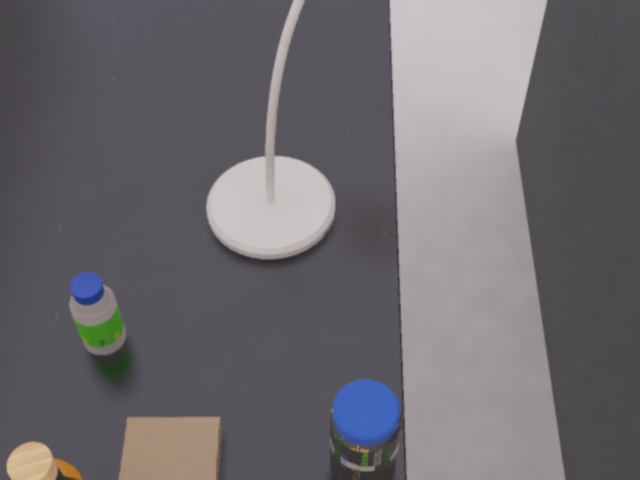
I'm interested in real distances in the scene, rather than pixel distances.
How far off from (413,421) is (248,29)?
33.68 inches

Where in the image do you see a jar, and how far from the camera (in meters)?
[364,432], 0.765 meters

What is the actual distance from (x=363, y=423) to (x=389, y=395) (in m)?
0.035

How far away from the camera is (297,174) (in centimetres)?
107.3

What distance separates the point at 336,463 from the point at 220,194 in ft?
1.194

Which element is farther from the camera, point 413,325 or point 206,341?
point 413,325

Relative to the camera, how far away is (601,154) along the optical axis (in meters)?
1.485

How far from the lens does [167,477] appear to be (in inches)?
33.05

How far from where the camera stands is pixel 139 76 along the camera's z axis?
1204mm

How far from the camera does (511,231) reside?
6.725 ft

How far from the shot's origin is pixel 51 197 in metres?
1.078

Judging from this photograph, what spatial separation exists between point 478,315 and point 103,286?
1155mm

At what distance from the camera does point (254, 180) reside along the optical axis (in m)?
1.067

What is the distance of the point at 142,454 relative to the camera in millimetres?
854

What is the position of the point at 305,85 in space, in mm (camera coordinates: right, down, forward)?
(-19, -198, 1191)

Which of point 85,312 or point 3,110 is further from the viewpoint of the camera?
point 3,110

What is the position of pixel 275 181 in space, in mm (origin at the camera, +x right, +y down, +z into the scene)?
(-51, -67, 1066)

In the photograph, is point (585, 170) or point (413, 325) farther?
point (413, 325)
